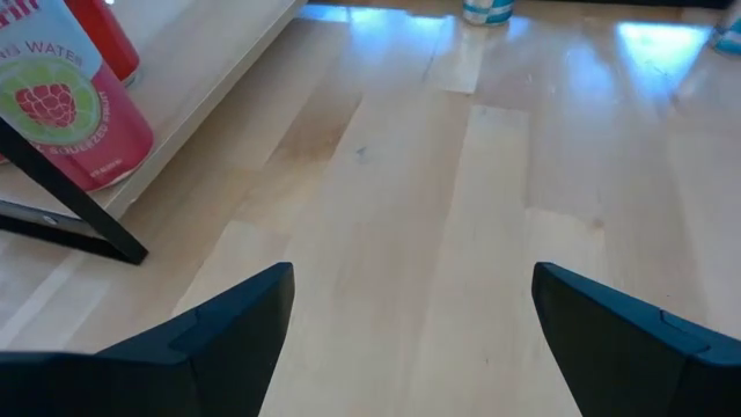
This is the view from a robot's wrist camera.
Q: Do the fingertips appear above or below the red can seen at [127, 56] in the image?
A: The fingertips appear below the red can seen at [127, 56] in the image.
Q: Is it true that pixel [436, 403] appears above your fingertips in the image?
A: No.
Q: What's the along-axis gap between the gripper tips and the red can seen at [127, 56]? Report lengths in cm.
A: The red can seen at [127, 56]: 19.9 cm.
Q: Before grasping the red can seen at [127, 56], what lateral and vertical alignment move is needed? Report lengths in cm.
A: Go 19.2 cm to the left and 7.0 cm up.
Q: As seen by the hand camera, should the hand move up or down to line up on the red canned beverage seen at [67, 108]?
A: Go up to aim at the red canned beverage seen at [67, 108].
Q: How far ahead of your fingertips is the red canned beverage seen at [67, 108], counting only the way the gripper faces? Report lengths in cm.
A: Estimated 8.1 cm.
